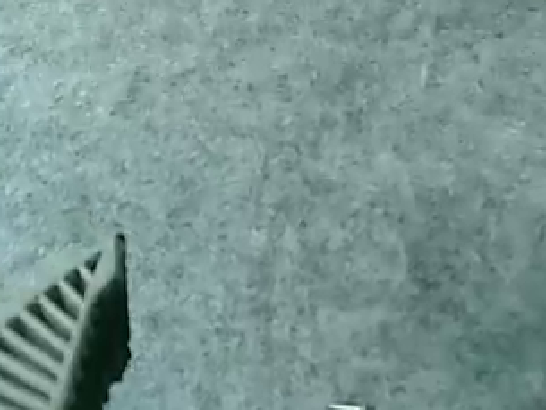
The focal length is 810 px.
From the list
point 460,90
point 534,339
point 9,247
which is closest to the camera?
point 534,339

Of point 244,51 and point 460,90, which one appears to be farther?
point 244,51

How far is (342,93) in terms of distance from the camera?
0.776 ft

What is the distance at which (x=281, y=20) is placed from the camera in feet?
0.831

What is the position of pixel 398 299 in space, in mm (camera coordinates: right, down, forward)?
(31, 23, 210)

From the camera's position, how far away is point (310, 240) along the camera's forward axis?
223mm

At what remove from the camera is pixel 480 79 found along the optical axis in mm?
225

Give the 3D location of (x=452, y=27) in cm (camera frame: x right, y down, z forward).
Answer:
(5.2, -5.1, 23.4)

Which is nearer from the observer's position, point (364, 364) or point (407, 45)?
point (364, 364)

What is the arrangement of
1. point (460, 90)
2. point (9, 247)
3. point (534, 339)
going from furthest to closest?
point (9, 247) > point (460, 90) > point (534, 339)

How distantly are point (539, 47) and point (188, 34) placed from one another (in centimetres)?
10.9

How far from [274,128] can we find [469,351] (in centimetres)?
8.3

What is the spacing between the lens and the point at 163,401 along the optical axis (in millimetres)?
219

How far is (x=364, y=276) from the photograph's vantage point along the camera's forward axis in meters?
0.214

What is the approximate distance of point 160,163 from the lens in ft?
0.811

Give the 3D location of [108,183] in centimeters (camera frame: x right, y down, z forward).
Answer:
(-5.1, -0.7, 25.0)

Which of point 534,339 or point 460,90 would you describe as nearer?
point 534,339

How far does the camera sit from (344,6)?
9.76 inches

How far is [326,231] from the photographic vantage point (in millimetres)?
222

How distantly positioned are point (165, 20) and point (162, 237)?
7.8 centimetres

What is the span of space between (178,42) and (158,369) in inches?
4.18

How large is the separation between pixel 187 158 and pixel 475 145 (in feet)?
0.275

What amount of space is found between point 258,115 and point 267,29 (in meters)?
0.031
